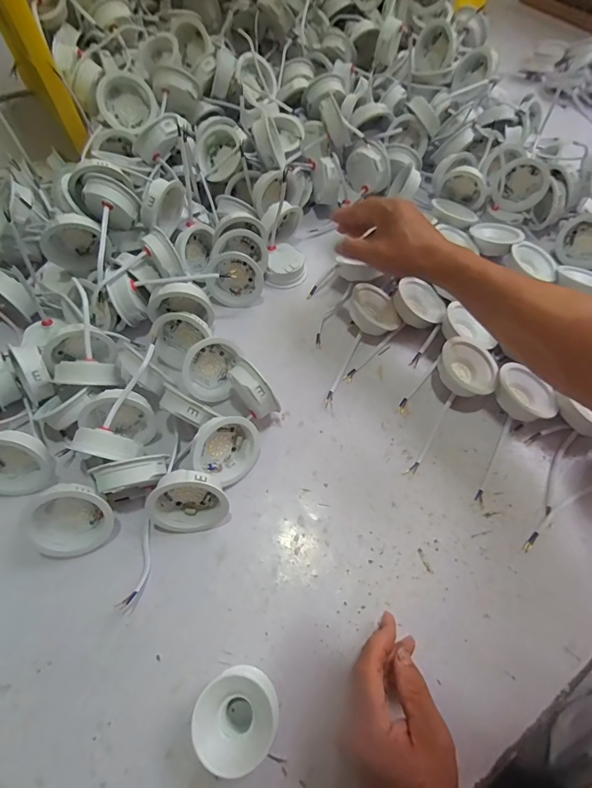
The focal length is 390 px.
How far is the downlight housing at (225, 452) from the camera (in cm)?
39.1
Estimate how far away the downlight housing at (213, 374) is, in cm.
43.3
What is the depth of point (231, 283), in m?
0.49
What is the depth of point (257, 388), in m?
0.40
